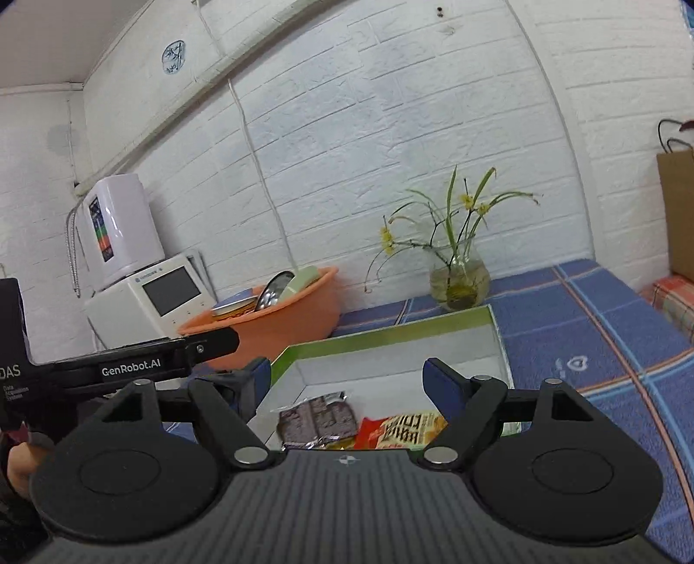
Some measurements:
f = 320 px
the depth at the spot at pixel <423, 553>?
A. 2 cm B. 3 cm C. 1 cm
Answer:
B.
I want to know how far the spot at pixel <615, 313> is from the spot at pixel <444, 296>.
A. 30 cm B. 62 cm C. 14 cm D. 7 cm
Answer:
A.
How much distance separates the camera from the spot at pixel <444, 296>?
A. 55 cm B. 121 cm
Answer:
A.
Find the real distance, not the image one, between the spot at pixel <423, 553> and the spot at pixel <78, 323>.
A. 127 cm B. 88 cm
Answer:
A.
